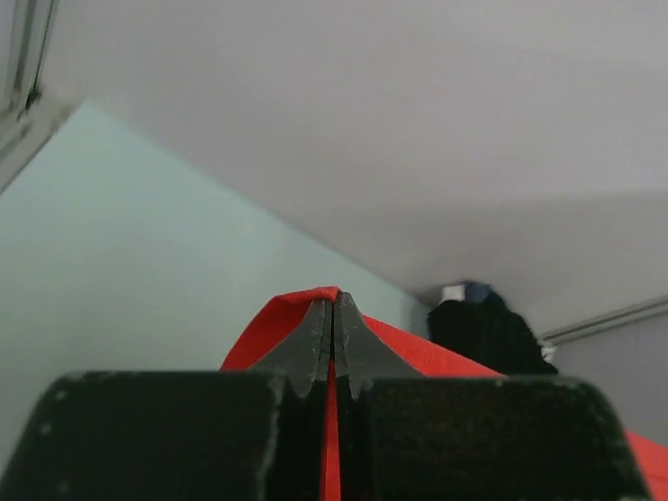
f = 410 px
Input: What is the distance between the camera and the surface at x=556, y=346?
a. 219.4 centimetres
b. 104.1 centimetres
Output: b.
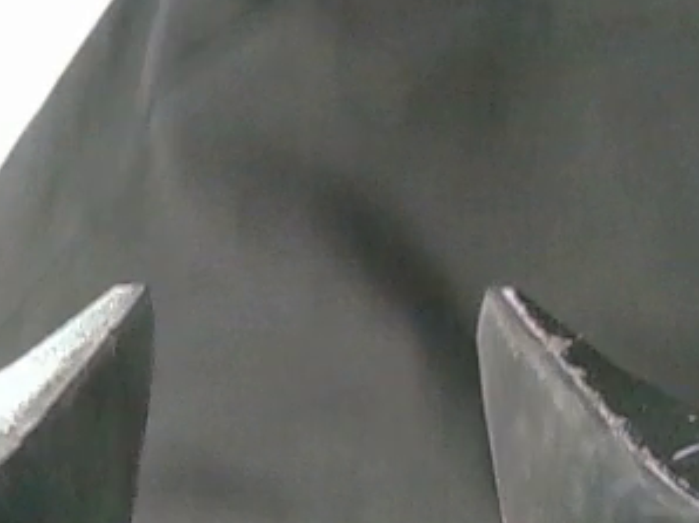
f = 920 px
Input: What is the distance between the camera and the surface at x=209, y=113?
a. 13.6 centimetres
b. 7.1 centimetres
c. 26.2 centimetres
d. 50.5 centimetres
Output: c.
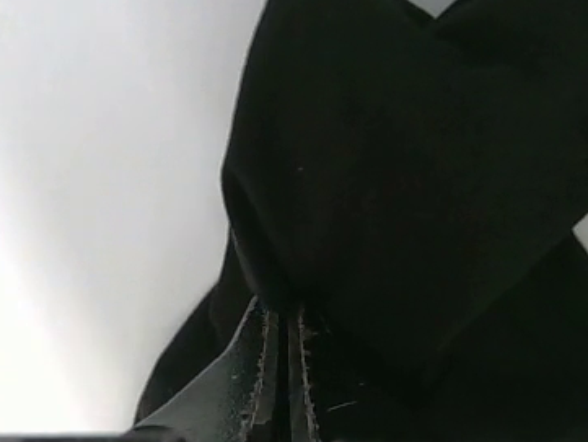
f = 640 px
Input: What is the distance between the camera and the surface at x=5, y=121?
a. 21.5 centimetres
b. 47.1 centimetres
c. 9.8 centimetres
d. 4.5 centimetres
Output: a.
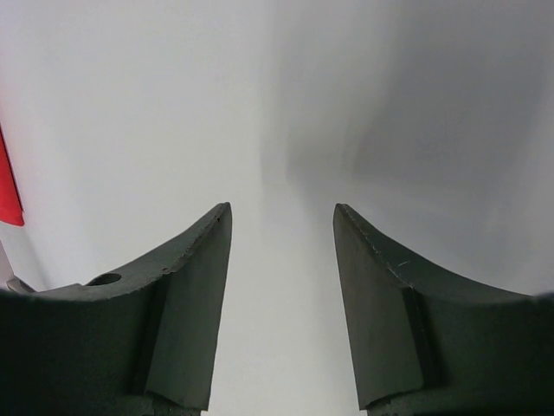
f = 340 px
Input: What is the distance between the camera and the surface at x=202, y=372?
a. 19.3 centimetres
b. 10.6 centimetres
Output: b.
